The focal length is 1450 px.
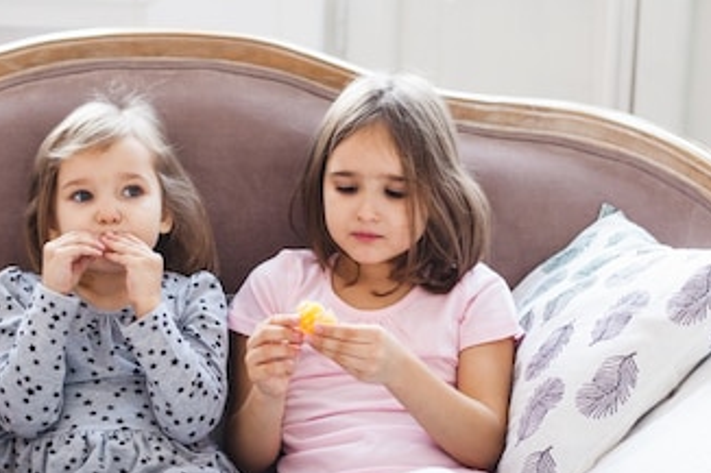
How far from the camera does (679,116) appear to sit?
2953 mm

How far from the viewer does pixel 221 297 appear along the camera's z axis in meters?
1.87

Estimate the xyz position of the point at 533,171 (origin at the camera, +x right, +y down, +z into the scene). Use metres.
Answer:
(0.25, -0.09, 2.05)

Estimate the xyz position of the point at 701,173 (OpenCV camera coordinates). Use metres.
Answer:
(0.48, -0.09, 2.03)

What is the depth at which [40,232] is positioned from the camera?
1880 mm

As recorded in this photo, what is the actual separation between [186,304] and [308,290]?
164 mm

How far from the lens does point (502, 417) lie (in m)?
1.80

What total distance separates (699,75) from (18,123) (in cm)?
152

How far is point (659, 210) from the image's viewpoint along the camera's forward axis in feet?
6.69

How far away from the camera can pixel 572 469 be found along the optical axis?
1.65 metres

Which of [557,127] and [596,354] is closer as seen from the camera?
[596,354]

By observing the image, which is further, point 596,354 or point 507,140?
point 507,140

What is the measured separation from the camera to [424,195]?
183 cm

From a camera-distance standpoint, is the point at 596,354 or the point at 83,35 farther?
the point at 83,35

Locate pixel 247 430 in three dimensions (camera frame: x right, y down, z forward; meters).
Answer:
(-0.13, 0.24, 1.80)

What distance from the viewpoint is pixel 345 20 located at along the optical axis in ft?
9.33

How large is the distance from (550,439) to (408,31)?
53.6 inches

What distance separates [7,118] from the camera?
6.55 ft

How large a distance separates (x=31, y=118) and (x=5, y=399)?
44cm

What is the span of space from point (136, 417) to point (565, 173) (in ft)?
2.31

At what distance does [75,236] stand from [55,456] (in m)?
0.26
